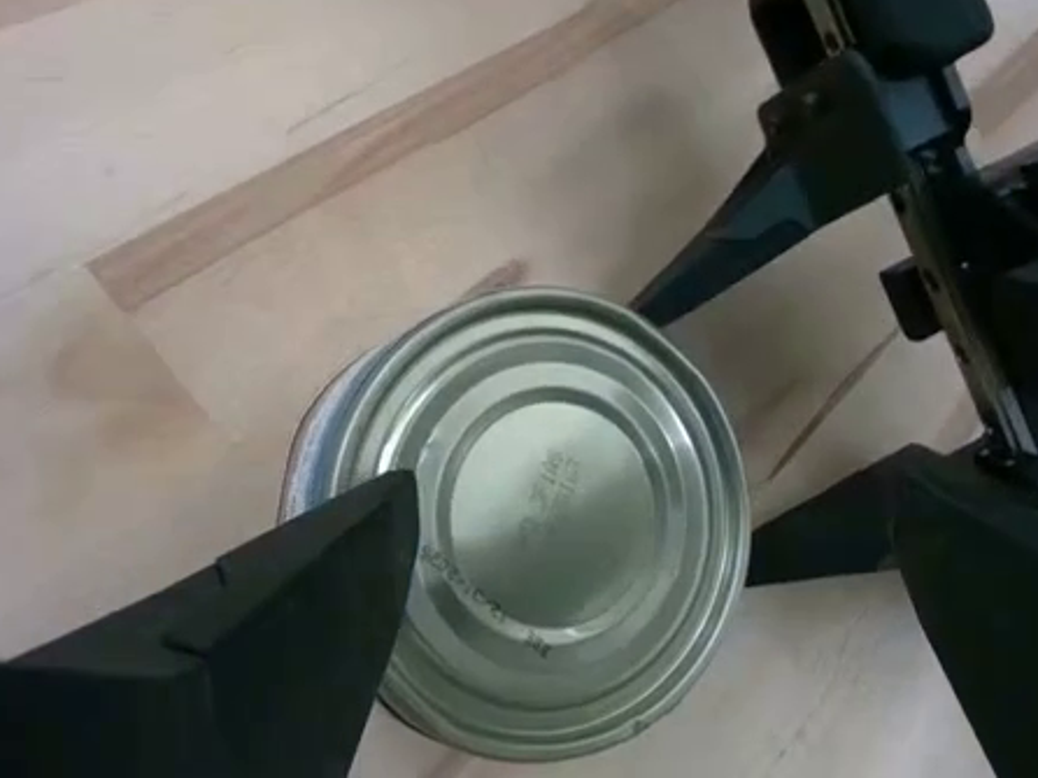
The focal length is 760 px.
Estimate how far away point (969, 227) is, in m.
0.166
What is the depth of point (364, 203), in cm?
16.6
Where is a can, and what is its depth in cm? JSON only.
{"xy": [541, 511], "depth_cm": 12.3}
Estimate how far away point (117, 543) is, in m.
0.134
